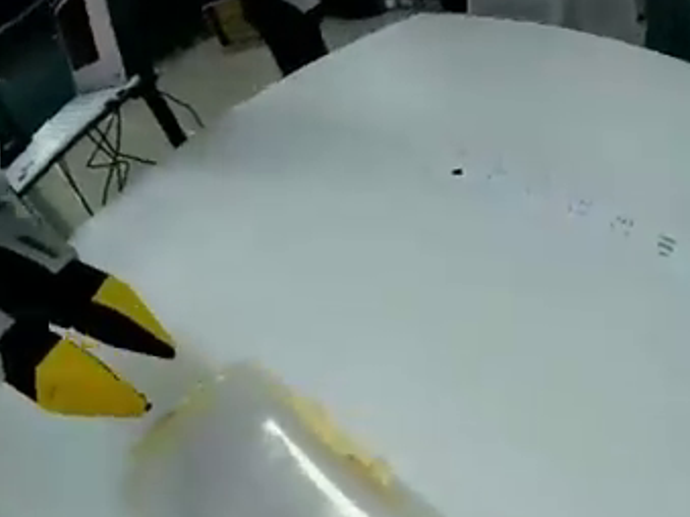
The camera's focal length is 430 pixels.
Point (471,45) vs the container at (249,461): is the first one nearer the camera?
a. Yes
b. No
b
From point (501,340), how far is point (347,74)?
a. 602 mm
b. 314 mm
a
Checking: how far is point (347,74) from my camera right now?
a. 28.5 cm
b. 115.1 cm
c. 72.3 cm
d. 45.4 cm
c
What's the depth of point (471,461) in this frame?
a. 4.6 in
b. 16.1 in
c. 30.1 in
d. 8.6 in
d
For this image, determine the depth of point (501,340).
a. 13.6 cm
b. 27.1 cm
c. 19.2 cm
b
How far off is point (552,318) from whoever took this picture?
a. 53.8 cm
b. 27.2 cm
b
